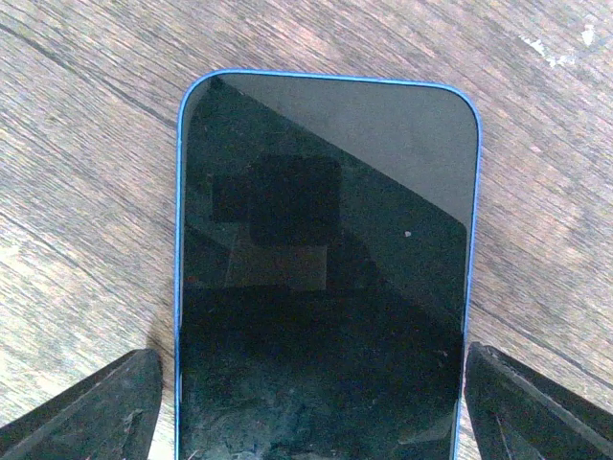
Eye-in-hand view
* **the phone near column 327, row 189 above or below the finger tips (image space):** above
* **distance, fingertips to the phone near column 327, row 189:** 4.6 centimetres
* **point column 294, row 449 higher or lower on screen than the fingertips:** lower
